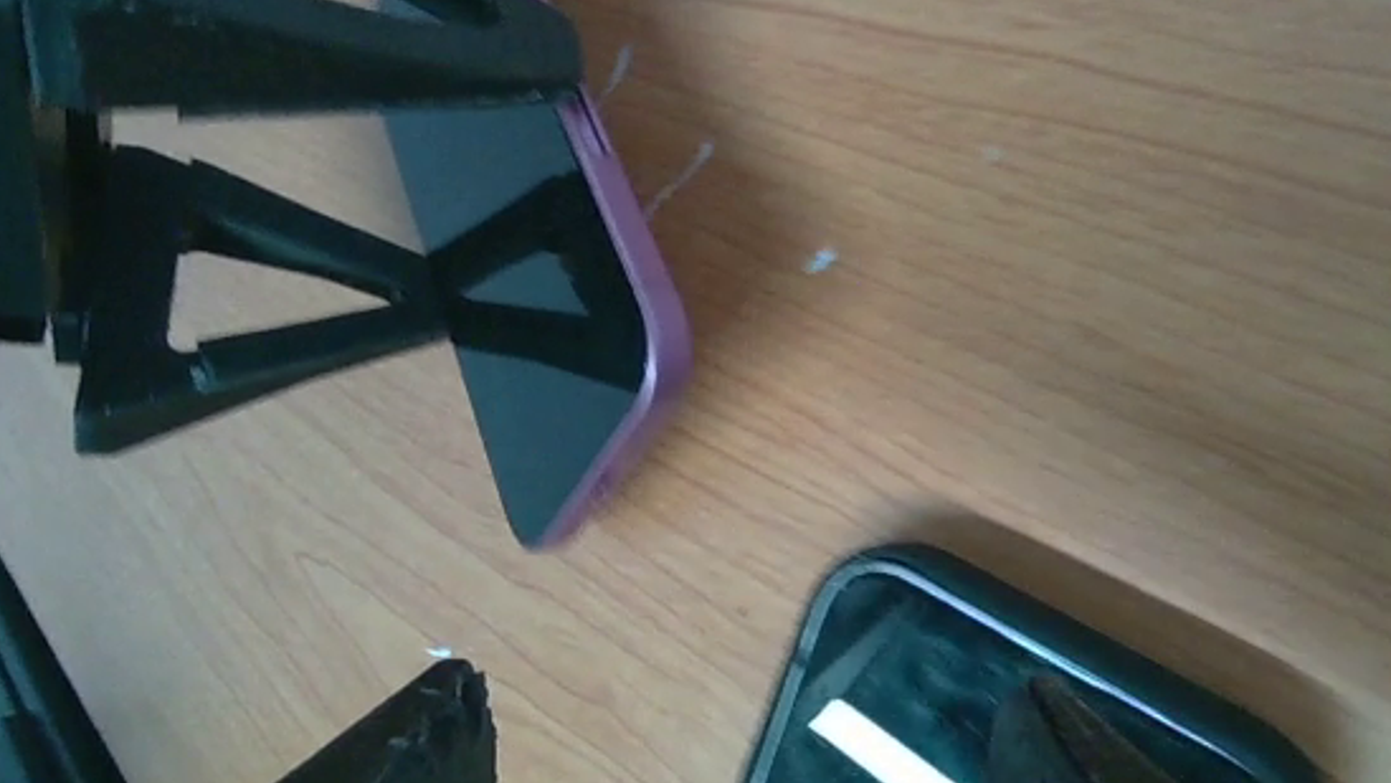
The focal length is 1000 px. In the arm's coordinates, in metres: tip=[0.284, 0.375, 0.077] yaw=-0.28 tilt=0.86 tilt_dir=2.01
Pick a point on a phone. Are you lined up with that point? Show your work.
Phone: at (518, 188)
Going straight down, the gripper lands at: (983, 639)
Error right in the image ≈ -0.079 m
Error up in the image ≈ 0.075 m
Image right, in the arm's axes = (cos(yaw), sin(yaw)) = (cos(-0.28), sin(-0.28)) = (0.961, -0.276)
Image up, in the arm's axes = (-sin(yaw), cos(yaw)) = (0.276, 0.961)
Move = error right × image right + error up × image up = -0.079 × (0.961, -0.276) + 0.075 × (0.276, 0.961) = (-0.055, 0.094) m
Goal = tip + move = (0.284, 0.375) + (-0.055, 0.094) = (0.229, 0.469) m
Distance to move = √((-0.055)² + 0.094²) = 0.109 m
Lined up (within 0.02 m)? 0.109 ≥ 0.02, so no
